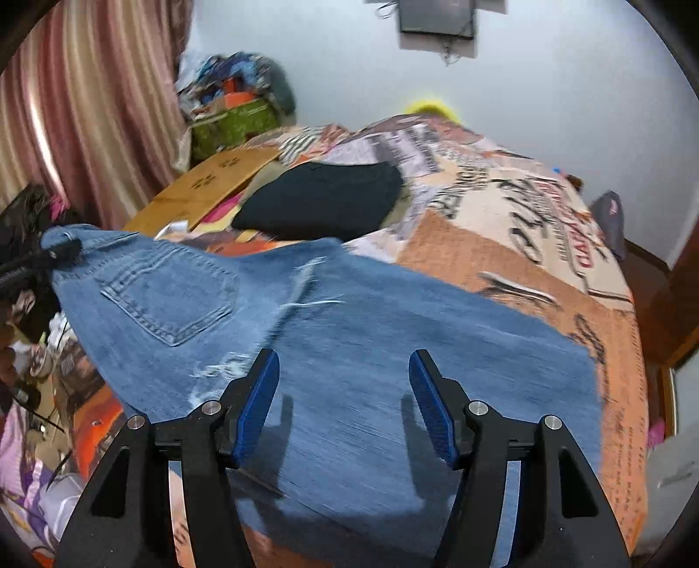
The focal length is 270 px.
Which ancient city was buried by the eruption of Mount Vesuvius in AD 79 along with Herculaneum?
Pompeii
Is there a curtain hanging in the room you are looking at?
Yes, a striped curtain hangs in the room.
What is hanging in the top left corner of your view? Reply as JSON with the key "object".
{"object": "curtain"}
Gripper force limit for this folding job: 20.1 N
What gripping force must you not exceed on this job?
20.1 N
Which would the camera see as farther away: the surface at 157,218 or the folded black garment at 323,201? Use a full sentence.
Of the surface at 157,218 and the folded black garment at 323,201, the more distant from the viewpoint is the surface at 157,218.
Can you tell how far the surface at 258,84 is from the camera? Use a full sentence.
From the viewpoint of this photo, the surface at 258,84 is 1204 mm away.
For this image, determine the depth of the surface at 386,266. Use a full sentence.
Seen from the camera, the surface at 386,266 lies at a depth of 228 mm.
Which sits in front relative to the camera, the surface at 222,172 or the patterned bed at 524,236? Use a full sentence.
In this photo, of the surface at 222,172 and the patterned bed at 524,236, the one closer to the camera is the patterned bed at 524,236.
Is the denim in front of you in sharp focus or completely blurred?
Fairly sharp focus
